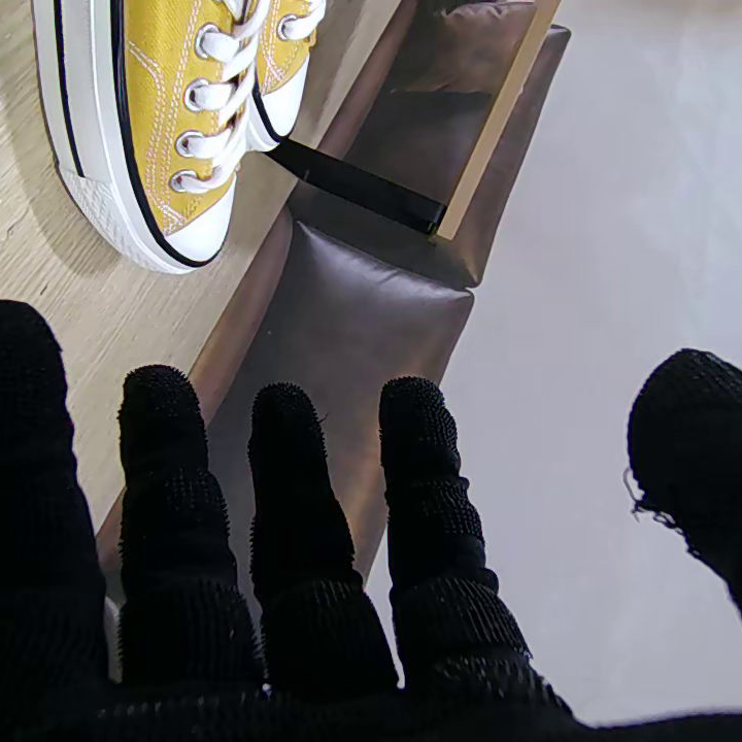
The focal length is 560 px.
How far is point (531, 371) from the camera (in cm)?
55.6
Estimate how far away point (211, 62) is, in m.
0.196
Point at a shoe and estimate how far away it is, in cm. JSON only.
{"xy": [147, 60], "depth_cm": 18.2}
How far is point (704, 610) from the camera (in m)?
0.484
